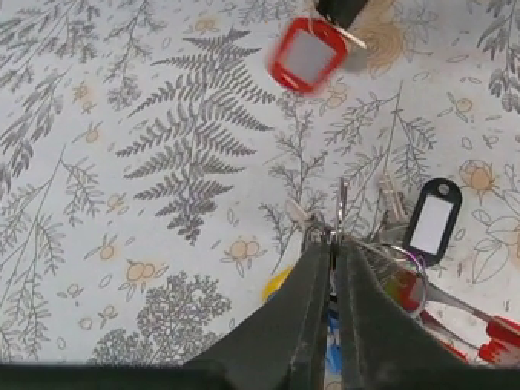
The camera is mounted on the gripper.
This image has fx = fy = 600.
Would the hand remain short of the red-tagged key at pixel (307, 57) following a 16 cm forward move along its axis?

Nope

